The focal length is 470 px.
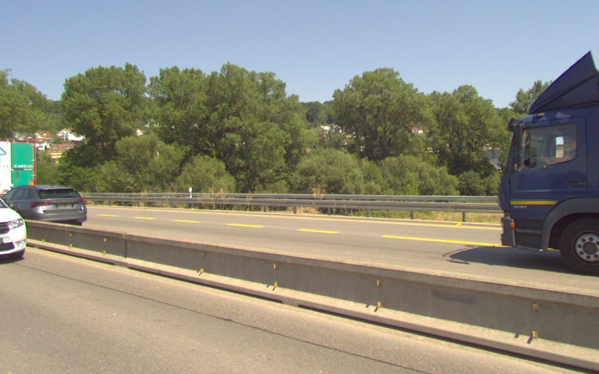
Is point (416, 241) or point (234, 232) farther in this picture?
point (234, 232)

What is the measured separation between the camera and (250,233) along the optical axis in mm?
13021

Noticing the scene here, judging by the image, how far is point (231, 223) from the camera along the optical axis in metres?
16.7

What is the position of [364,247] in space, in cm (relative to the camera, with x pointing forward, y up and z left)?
(1020, -127, -140)

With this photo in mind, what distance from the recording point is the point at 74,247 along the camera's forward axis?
9.62 meters

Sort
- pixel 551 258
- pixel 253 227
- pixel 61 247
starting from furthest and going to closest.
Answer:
1. pixel 253 227
2. pixel 61 247
3. pixel 551 258

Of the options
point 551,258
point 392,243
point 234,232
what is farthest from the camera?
point 234,232

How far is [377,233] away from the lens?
1297 cm

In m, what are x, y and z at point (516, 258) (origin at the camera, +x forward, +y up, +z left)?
(8.48, -1.25, -3.93)

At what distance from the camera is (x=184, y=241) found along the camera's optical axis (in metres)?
11.5

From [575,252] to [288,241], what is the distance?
6.03 m

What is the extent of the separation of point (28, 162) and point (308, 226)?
20.7m

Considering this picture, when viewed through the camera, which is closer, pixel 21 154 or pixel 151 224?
pixel 151 224

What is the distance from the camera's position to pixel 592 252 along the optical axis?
711 centimetres

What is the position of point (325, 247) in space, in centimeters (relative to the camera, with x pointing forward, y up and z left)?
(1038, -128, -59)

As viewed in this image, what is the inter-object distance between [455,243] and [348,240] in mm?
2437

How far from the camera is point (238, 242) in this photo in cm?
1119

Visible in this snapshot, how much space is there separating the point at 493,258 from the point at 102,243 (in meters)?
7.16

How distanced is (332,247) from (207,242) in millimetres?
3097

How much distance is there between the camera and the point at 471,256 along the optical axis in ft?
28.7

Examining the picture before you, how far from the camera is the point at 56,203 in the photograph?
13.7 m

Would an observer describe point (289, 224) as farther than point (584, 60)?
Yes

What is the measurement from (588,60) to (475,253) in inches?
150
